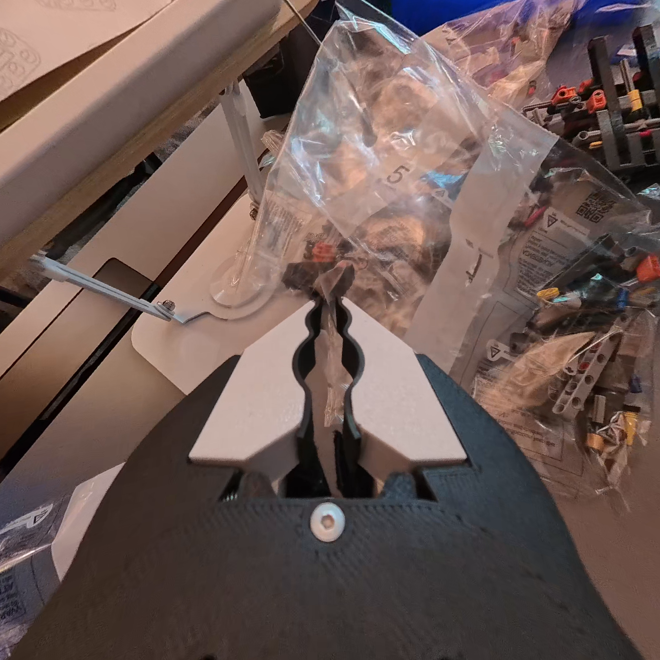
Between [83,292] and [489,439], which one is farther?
[83,292]

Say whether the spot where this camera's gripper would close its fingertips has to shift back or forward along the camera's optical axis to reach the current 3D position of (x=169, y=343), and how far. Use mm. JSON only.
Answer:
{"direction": "forward", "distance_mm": 120}

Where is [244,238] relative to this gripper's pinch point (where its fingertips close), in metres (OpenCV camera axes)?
(-0.093, -0.084, 0.150)

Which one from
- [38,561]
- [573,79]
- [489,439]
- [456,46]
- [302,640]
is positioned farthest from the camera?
[456,46]

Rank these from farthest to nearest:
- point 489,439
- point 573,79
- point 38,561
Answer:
1. point 573,79
2. point 38,561
3. point 489,439

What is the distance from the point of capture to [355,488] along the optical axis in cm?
18.6

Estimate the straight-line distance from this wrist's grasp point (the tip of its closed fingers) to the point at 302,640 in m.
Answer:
0.128

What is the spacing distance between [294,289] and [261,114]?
12.06 inches

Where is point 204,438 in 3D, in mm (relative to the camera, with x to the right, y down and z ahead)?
(-31, 26, 68)

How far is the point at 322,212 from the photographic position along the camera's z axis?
221mm

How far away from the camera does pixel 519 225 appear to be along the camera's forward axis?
0.183 meters

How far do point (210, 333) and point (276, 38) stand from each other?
0.705 feet

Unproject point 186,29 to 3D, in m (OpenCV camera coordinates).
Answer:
(-0.057, -0.119, 0.110)

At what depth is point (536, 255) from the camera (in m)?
0.188

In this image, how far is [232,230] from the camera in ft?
1.027

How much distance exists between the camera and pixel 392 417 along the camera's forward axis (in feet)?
0.239

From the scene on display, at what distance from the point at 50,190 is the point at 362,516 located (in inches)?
6.31

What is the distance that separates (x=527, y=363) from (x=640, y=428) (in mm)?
66

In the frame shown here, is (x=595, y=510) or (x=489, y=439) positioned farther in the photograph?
(x=595, y=510)

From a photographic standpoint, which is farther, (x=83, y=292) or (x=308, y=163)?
(x=83, y=292)

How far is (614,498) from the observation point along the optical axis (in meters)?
0.155

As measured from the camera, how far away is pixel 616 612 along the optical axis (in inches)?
5.46

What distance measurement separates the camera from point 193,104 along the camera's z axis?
0.137m

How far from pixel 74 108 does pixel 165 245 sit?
0.262m

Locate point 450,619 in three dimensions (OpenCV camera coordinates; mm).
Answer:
(17, 41, 39)

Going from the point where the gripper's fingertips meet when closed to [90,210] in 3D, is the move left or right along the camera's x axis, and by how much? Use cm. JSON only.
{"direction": "left", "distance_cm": 84.4}

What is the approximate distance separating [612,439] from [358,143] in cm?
24.4
